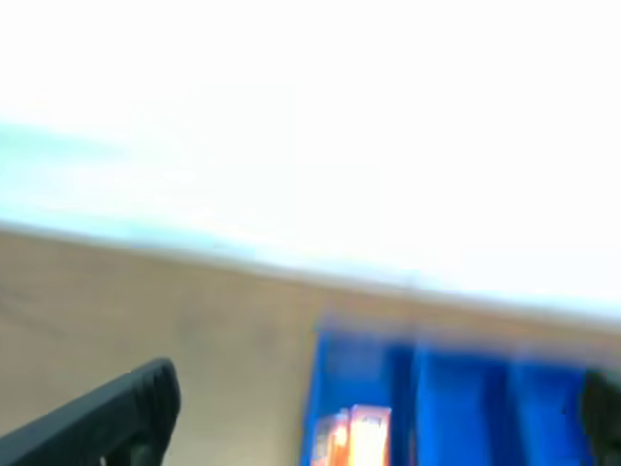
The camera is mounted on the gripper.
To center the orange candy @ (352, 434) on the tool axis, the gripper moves 3.0 cm left and 27.8 cm down.
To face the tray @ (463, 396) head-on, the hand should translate 9.0 cm right and 30.8 cm down.
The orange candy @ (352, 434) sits 40.3 cm from the camera.
